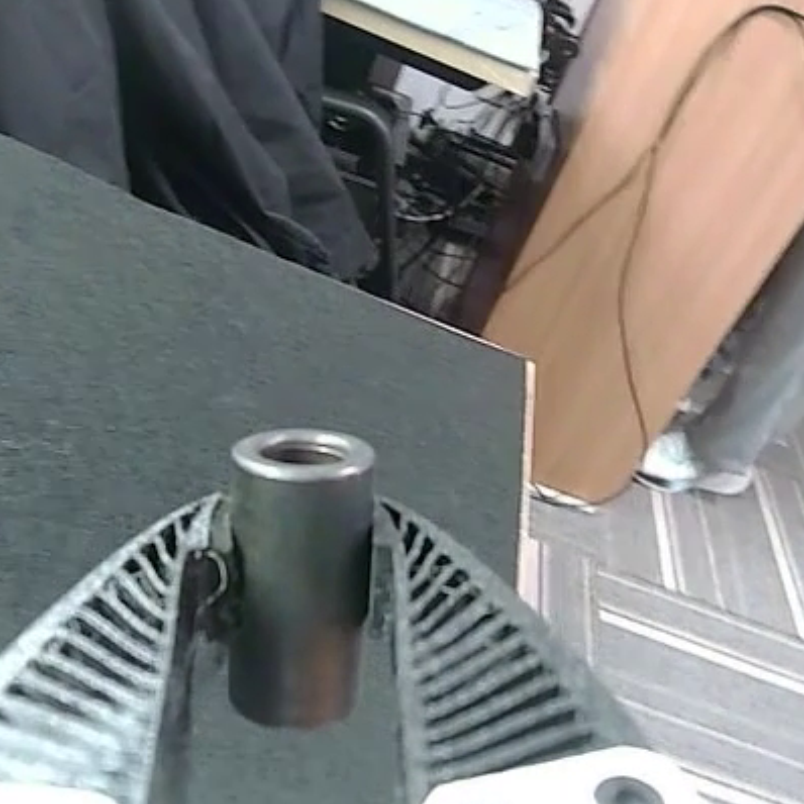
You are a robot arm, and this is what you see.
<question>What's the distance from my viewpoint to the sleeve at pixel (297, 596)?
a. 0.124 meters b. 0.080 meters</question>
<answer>a.</answer>
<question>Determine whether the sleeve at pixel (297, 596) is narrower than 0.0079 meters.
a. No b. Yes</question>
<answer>a.</answer>
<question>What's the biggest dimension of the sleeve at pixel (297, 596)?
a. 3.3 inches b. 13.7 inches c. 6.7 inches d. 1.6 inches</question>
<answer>d.</answer>
